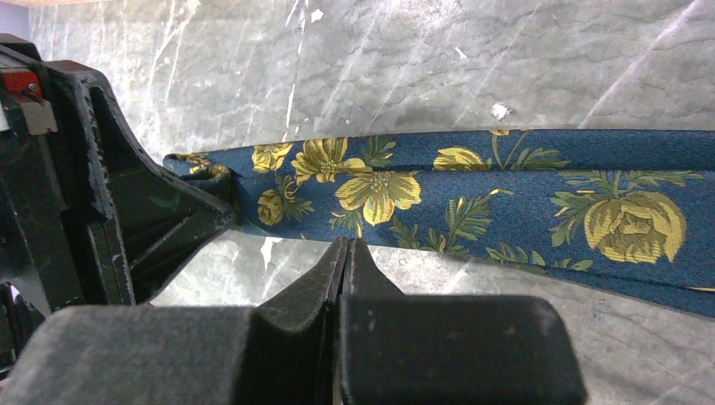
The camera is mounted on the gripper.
how much farther is the surface at (152, 303) compared to the surface at (223, 84)
(Unit: cm) Return JSON. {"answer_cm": 8.9}
